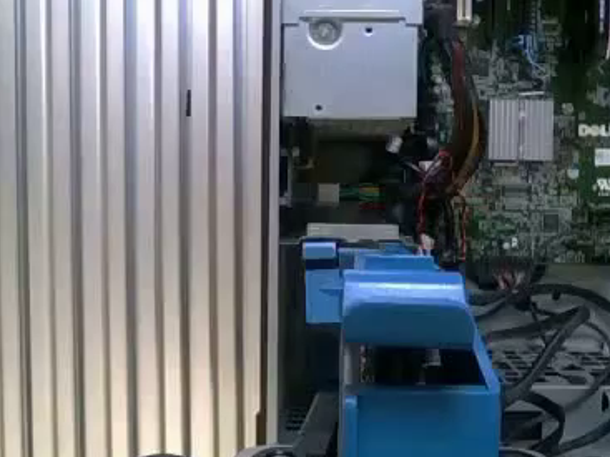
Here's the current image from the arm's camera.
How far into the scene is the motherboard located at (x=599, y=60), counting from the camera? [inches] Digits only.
17.1

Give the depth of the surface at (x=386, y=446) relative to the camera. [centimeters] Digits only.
9.8

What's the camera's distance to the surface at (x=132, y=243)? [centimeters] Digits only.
47.7

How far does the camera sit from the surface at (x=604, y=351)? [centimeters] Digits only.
45.3

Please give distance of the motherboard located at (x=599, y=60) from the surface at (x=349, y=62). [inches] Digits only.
8.8

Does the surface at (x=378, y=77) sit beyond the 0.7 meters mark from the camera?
no

